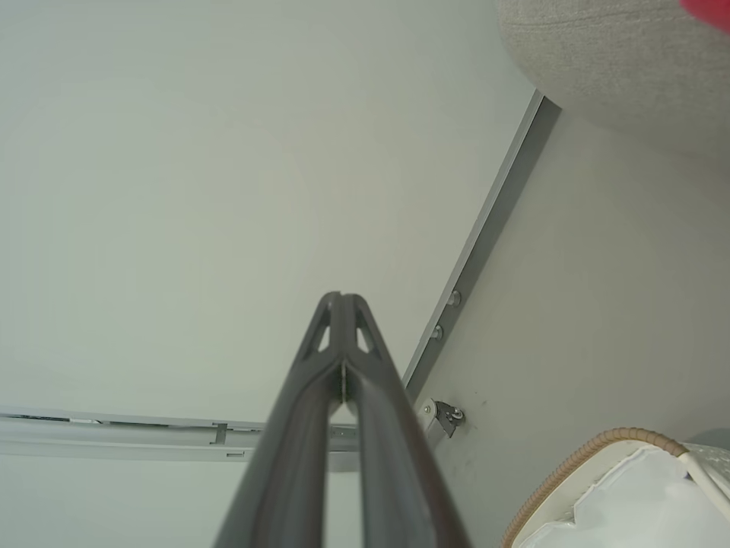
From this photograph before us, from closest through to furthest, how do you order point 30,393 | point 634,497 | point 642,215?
point 634,497
point 642,215
point 30,393

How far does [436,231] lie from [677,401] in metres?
0.418

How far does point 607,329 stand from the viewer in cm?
53.7

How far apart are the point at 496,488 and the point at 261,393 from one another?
0.504m

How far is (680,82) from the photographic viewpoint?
0.658 feet

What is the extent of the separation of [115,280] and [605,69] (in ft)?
2.351

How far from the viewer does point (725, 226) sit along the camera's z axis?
425mm

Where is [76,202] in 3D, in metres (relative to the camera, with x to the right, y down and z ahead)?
(-0.453, -0.113, 0.541)

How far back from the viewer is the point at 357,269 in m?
0.723

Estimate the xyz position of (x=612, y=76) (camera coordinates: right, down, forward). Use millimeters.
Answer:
(155, -124, 241)

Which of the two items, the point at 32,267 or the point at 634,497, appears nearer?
the point at 634,497

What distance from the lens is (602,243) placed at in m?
0.565

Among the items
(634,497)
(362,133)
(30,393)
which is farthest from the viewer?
(30,393)

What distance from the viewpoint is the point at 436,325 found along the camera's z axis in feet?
2.954

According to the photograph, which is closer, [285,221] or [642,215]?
[642,215]

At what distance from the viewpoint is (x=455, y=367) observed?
2.791ft

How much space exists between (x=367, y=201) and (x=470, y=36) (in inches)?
11.36

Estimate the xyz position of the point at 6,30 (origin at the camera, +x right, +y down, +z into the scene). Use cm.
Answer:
(-46.6, -31.8, 42.1)

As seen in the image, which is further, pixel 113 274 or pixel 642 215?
pixel 113 274

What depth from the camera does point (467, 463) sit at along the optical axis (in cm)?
76.3

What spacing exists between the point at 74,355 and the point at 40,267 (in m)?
0.198

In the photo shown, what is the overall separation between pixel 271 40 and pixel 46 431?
2.729 feet

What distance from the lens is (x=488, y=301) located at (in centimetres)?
78.1
